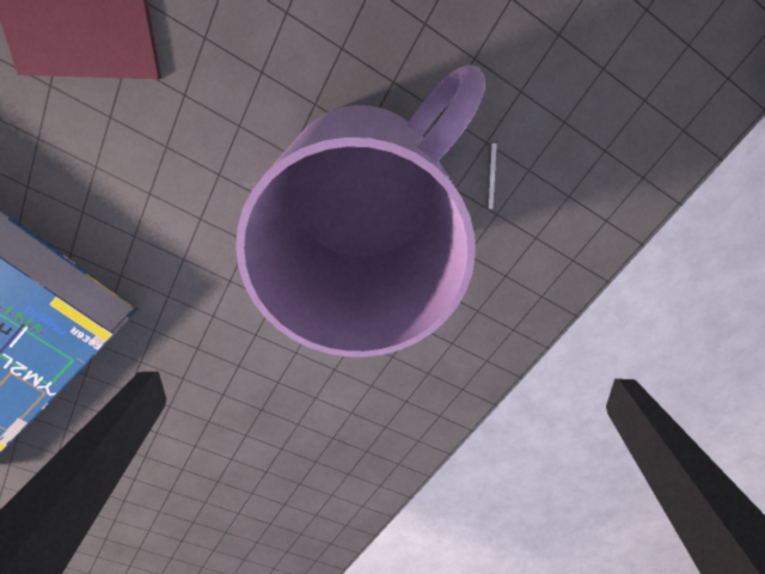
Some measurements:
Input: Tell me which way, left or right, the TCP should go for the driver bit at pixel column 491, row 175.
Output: Right.
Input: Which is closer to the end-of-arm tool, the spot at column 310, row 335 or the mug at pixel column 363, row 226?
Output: The spot at column 310, row 335.
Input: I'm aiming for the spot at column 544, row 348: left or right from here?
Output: Right.
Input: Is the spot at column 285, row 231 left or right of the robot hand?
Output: Left.
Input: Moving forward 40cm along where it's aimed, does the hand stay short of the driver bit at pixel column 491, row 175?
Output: No.
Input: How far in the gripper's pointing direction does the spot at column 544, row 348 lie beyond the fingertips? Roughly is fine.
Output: About 18cm.
